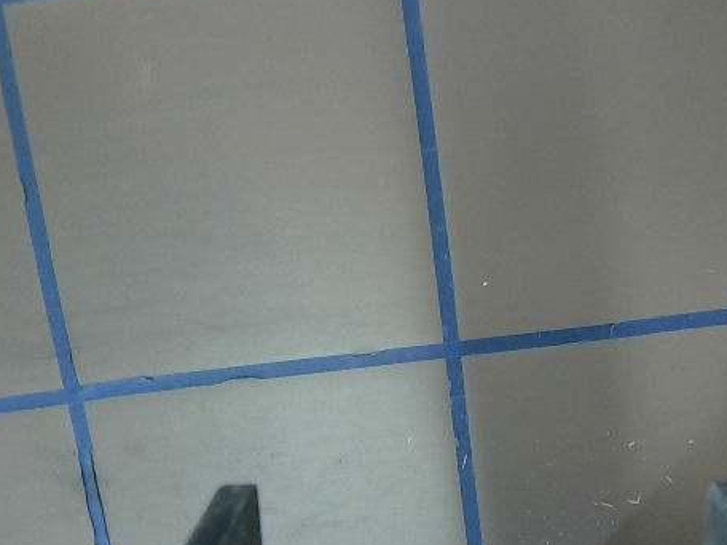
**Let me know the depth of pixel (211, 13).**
That's 44.3 centimetres.

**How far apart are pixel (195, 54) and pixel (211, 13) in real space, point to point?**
Somewhere around 2.5 centimetres.

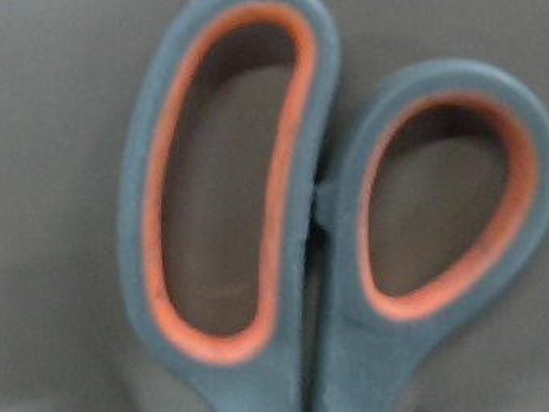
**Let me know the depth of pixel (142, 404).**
That's 14.5 centimetres.

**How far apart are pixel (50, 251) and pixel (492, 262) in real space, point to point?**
Somewhere around 8.3 centimetres.

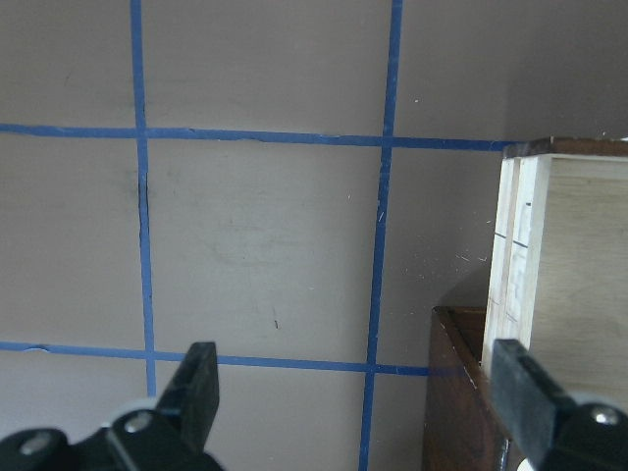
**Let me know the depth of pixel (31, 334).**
That's 49.8 centimetres.

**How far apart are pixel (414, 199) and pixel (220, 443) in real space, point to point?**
Somewhere around 34.4 centimetres.

